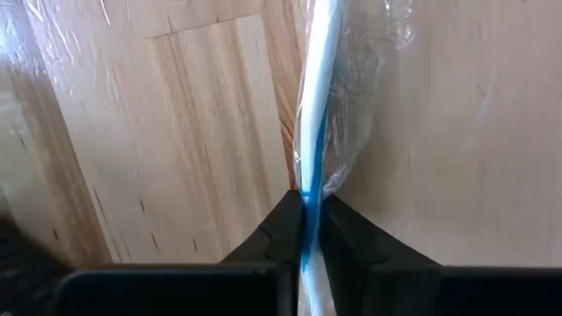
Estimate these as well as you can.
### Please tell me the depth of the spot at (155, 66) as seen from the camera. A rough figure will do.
10 centimeters

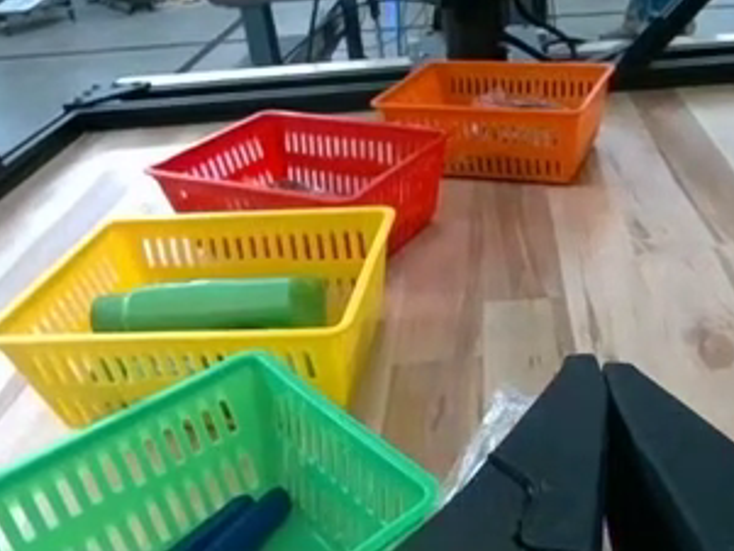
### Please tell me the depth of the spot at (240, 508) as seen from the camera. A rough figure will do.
35 centimeters

